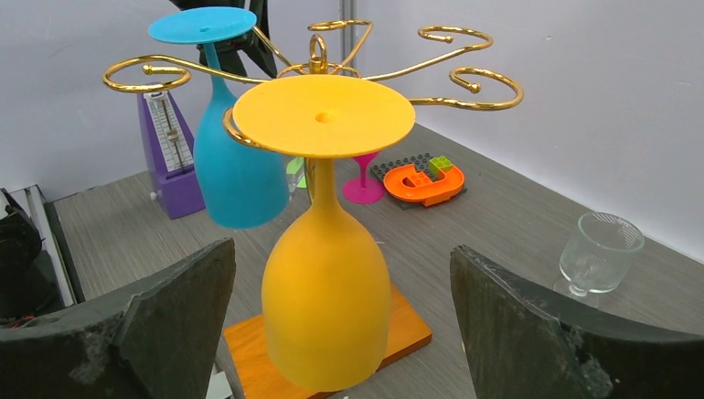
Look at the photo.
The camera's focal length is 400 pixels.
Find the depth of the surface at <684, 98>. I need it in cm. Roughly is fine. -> 53
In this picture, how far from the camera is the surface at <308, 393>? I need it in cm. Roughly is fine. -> 40
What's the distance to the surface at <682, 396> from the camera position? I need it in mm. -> 50
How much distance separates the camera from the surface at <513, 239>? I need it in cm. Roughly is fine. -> 60
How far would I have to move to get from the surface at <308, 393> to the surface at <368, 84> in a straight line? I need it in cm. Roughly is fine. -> 33
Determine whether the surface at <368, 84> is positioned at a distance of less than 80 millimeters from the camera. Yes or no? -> No.
